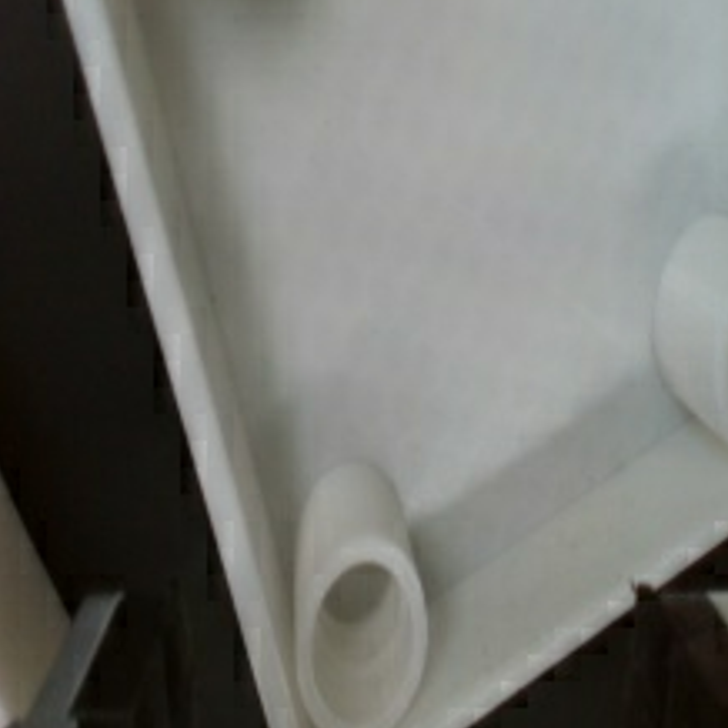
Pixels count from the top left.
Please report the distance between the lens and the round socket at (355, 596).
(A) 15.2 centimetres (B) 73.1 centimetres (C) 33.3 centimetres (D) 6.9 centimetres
A
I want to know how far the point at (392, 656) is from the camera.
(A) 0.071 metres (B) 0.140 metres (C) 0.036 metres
B
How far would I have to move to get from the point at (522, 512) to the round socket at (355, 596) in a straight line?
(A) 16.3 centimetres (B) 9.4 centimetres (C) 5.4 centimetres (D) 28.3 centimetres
C
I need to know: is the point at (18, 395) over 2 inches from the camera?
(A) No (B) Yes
B
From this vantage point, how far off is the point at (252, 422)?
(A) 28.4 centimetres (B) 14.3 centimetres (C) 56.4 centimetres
B
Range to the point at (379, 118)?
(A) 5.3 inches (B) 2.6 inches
A
